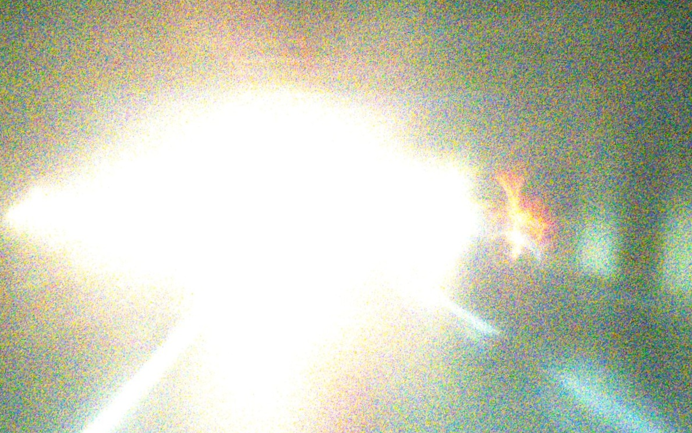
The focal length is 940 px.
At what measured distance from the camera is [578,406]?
26.0 ft

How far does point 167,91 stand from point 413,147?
27.0 metres

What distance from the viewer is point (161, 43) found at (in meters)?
22.2

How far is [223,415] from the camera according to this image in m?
7.11

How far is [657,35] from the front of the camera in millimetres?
19379

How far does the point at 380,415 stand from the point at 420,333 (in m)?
45.8

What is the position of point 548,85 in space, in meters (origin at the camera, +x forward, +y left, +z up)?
(27.32, -5.84, 3.62)

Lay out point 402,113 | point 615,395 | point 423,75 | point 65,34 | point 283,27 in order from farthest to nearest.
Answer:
point 402,113, point 423,75, point 65,34, point 283,27, point 615,395

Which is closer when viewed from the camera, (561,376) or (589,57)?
(561,376)

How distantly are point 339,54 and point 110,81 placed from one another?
34.3 feet

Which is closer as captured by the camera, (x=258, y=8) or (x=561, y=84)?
(x=258, y=8)

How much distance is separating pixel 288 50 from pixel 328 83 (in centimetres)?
512

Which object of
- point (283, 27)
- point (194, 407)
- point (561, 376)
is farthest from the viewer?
point (283, 27)

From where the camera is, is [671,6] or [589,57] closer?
[671,6]

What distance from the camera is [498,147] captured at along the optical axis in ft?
188

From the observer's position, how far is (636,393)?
7.60 m

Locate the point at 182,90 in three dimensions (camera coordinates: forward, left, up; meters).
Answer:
(32.95, 5.75, 4.23)

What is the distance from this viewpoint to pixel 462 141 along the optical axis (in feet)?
190

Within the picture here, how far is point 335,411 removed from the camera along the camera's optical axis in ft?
23.8

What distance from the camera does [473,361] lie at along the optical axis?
9.08 m

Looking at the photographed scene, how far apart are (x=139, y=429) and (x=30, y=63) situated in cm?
2424

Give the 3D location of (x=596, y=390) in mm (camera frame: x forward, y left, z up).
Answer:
(8201, -2160, -1434)

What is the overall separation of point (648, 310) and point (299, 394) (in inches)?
401
